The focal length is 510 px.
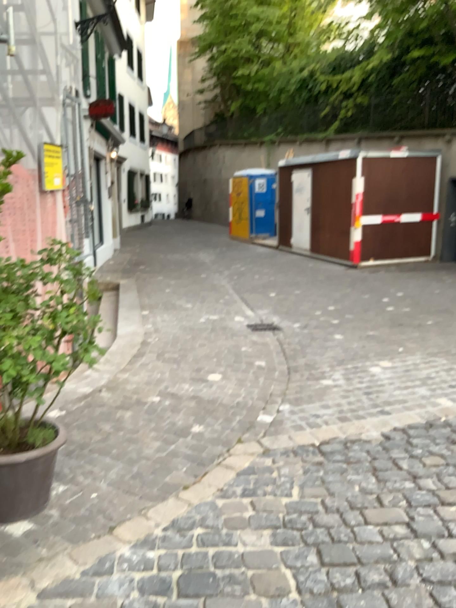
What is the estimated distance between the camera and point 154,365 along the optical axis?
4.68 metres

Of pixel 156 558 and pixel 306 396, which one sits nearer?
pixel 156 558

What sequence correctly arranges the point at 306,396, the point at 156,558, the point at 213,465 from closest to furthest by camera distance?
1. the point at 156,558
2. the point at 213,465
3. the point at 306,396

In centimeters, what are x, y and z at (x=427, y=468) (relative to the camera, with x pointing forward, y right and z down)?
(299, 116, 97)

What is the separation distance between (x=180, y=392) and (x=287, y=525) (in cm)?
180

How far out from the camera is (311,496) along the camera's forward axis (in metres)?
2.71

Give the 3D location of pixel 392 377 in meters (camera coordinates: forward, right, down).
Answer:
(4.48, 1.42, 0.66)

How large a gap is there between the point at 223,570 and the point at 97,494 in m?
0.85

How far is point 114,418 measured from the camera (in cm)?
359

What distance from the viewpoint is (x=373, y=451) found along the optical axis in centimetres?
320

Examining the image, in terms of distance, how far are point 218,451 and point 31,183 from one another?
9.18ft

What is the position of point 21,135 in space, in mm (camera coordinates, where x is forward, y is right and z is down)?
(4121, -1667, -1340)

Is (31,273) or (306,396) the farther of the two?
(306,396)

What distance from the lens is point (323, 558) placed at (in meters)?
2.23

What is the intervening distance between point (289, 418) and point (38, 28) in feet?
12.8

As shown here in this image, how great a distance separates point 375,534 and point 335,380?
2119 millimetres

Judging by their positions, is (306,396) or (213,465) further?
(306,396)

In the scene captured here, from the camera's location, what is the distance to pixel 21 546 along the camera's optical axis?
2.24 m

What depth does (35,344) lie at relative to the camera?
7.06 feet

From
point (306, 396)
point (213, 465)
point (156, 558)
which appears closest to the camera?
point (156, 558)

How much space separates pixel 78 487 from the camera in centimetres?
271

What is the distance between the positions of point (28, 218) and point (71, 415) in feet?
5.79

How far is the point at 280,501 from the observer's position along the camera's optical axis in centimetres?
267
